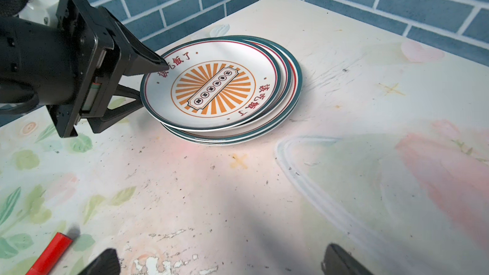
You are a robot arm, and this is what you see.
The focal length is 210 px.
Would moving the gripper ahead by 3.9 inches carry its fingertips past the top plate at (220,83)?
no
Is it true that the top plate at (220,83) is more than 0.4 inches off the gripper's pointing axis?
yes
